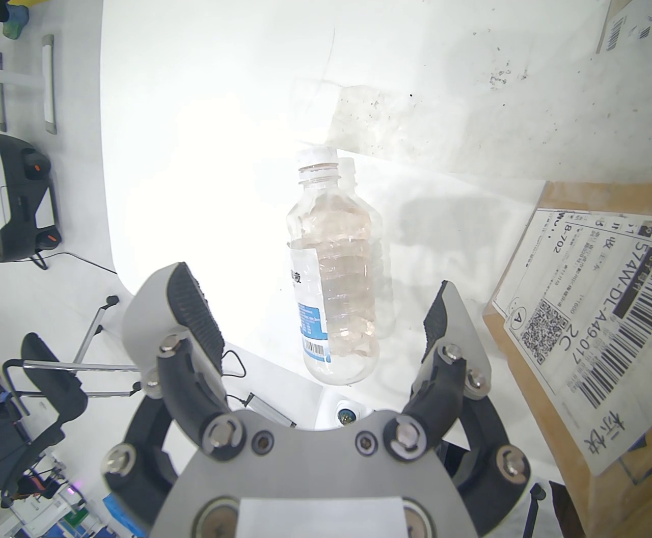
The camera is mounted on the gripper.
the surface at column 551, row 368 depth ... 0.10 metres
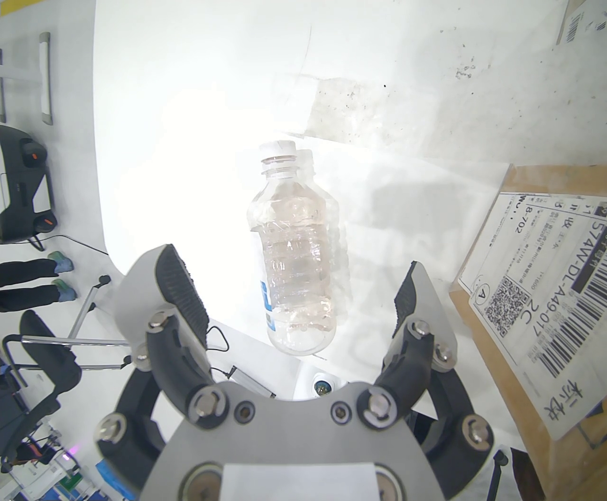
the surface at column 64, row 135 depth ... 1.13 metres
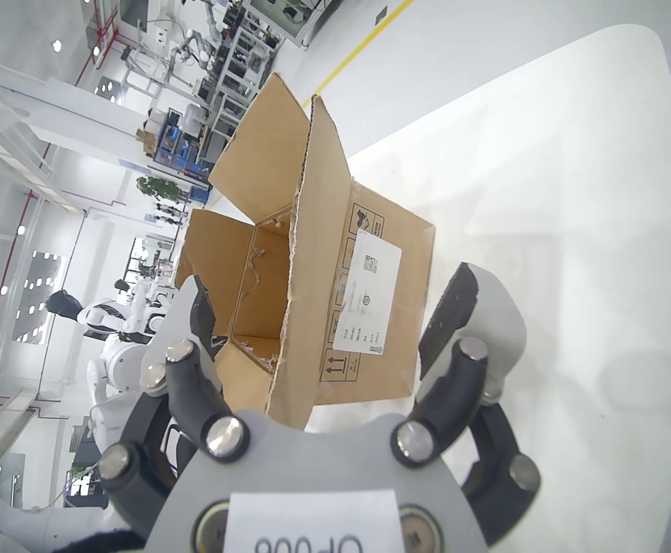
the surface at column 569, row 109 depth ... 0.24 metres
